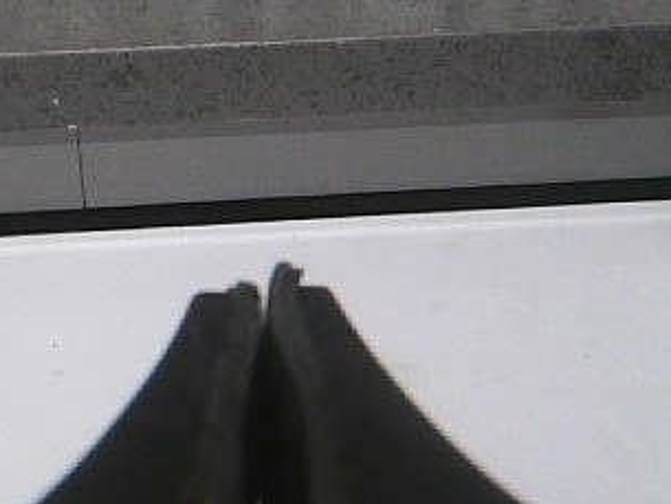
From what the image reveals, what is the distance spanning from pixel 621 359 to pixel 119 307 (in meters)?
0.206

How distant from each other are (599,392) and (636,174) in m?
0.162

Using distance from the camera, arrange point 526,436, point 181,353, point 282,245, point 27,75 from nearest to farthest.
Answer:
point 181,353, point 526,436, point 27,75, point 282,245

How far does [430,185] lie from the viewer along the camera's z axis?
0.546 m

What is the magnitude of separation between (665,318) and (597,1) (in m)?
0.165

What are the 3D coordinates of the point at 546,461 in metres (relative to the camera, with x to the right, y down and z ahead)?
(0.072, 0.071, 0.395)

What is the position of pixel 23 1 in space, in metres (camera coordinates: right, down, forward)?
(-0.162, -0.129, 0.544)

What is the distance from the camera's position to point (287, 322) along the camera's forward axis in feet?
0.342

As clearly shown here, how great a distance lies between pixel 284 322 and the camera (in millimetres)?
104

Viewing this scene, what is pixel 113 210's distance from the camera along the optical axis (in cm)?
53.5

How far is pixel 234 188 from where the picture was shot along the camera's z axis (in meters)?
0.535

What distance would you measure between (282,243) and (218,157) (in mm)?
52

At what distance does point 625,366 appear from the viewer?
44.2 cm

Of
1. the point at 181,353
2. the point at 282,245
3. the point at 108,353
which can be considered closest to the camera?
the point at 181,353

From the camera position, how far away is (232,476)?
82mm

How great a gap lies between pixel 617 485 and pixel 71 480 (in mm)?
334

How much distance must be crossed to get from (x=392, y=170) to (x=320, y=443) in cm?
45.9

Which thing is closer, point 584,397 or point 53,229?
point 584,397

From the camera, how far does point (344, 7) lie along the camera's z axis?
53.1 cm

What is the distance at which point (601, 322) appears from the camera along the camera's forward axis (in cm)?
46.6

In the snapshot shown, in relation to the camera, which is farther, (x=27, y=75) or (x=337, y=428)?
(x=27, y=75)

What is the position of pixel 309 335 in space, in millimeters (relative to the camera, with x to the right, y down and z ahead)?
(-2, 8, 101)

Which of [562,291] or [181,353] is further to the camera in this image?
[562,291]
